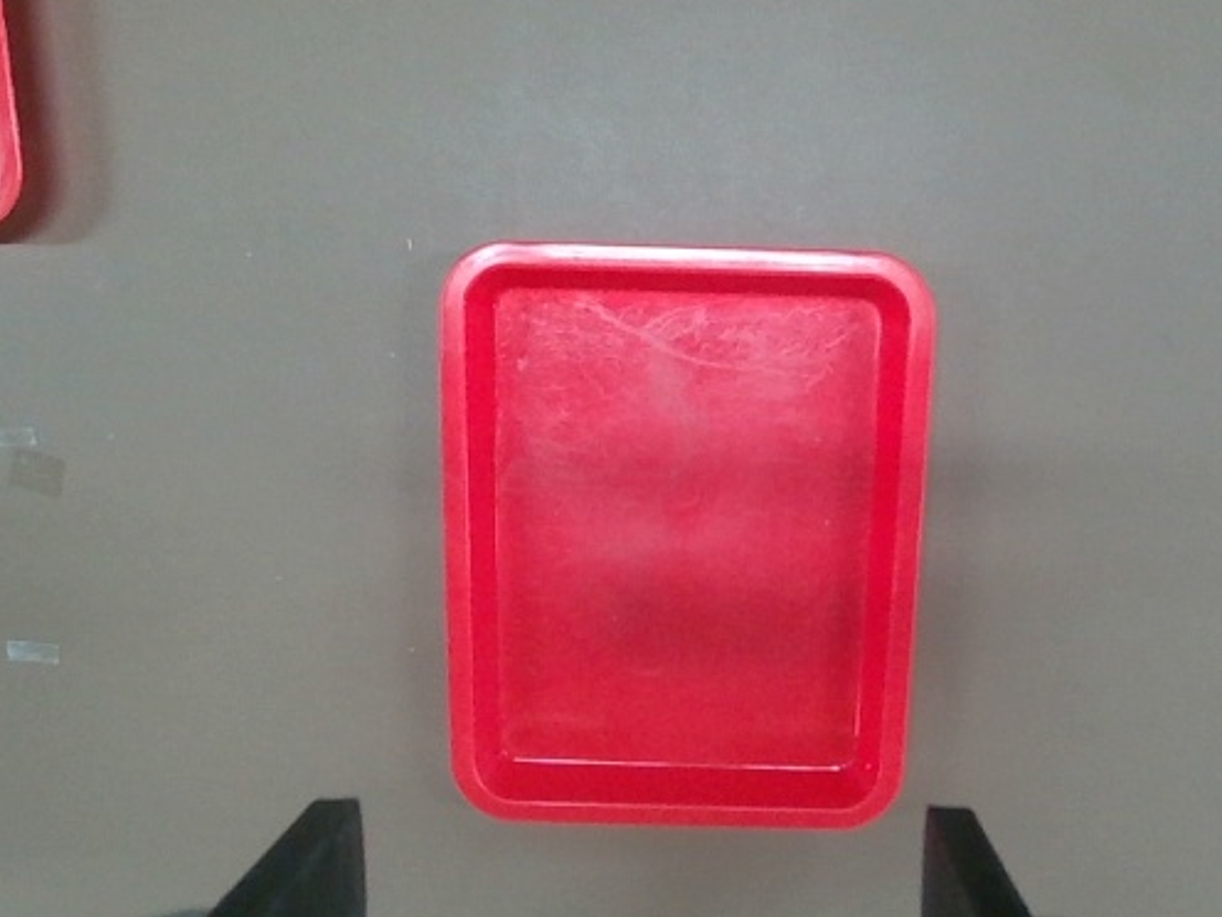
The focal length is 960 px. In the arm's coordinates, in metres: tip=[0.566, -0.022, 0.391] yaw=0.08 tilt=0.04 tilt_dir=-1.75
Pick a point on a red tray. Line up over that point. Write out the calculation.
Red tray: at (676, 523)
Going straight down, the gripper lands at: (697, 478)
Gap right in the picture ≈ -0.013 m
Gap up in the picture ≈ -0.026 m
Picture right, in the arm's axes = (cos(yaw), sin(yaw)) = (cos(0.08), sin(0.08)) = (0.997, 0.080)
Picture up, in the arm's axes = (-sin(yaw), cos(yaw)) = (-0.080, 0.997)
Move = gap right * picture right + gap up * picture up = -0.013 * (0.997, 0.080) + (-0.026) * (-0.080, 0.997) = (-0.011, -0.027) m
New position = tip + move = (0.566, -0.022) + (-0.011, -0.027) = (0.555, -0.049) m
Length of the move = sqrt((-0.011)^2 + (-0.027)^2) = 0.029 m
Lined up before moving (within 0.02 m)? 0.029 >= 0.02, so no
